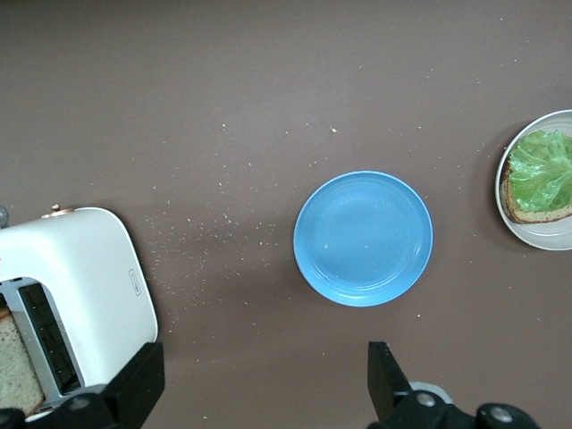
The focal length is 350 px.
> How far does the spot at <462, 150> lie from the point of view of this shot?
It's about 49.8 cm away.
> In this photo, does the spot at <105, 63> lie less than 30 cm from the point the shot was taken from?
no
> What's the camera depth reading for the spot at <101, 97>?
The spot at <101, 97> sits about 47.6 cm away.
> Identify whichever of the spot at <124, 358> and the spot at <427, 165> lies farther from the camera.
The spot at <427, 165> is farther.
